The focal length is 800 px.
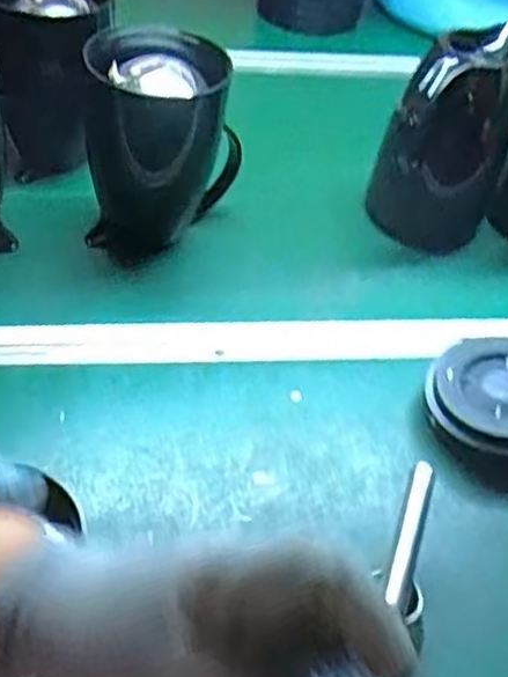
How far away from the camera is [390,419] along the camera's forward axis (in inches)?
27.08

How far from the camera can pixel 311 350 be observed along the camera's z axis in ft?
2.412

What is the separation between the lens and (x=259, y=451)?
65.7 cm

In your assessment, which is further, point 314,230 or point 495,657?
point 314,230

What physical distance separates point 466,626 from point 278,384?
245mm

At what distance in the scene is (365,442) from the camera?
0.674m

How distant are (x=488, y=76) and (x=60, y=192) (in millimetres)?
451

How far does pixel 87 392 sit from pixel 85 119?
1.114 feet

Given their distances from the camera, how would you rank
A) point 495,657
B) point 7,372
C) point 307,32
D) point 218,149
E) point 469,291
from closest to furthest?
point 495,657
point 7,372
point 218,149
point 469,291
point 307,32

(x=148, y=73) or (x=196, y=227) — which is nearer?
(x=148, y=73)

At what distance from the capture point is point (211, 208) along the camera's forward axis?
84.8cm

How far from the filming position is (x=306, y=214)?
2.839 ft

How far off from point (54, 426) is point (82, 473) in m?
0.048

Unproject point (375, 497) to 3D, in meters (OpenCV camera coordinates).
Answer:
(0.097, 0.126, 0.640)

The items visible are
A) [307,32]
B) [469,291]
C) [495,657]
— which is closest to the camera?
[495,657]

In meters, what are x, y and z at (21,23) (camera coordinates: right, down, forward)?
(-0.229, -0.310, 0.779)

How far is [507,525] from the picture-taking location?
64.1 centimetres

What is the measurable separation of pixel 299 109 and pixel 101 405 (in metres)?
0.524

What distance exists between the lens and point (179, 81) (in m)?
0.750

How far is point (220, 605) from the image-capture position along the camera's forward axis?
253mm

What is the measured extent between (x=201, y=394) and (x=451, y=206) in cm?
38.3

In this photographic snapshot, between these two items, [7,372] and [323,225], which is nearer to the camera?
[7,372]

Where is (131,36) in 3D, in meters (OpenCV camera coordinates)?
(-0.115, -0.282, 0.744)
